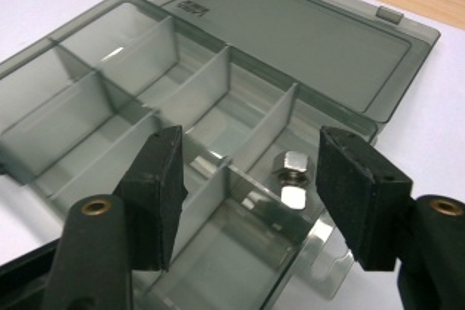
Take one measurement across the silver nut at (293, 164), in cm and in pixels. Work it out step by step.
Physical span ~ 1.7 cm
Edges: (293, 152), (293, 184)
Span in the image = 184 - 152 = 32 px
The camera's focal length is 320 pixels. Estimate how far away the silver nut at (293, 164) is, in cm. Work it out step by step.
Depth = focal length * physical span / span in the image = 320 * 1.7 / 32 = 17.0 cm
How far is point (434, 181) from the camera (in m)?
0.189
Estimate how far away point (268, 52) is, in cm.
24.7
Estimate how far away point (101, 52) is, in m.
0.234
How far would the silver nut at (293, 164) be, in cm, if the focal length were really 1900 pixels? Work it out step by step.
Depth = focal length * physical span / span in the image = 1900 * 1.7 / 32 = 100.9 cm
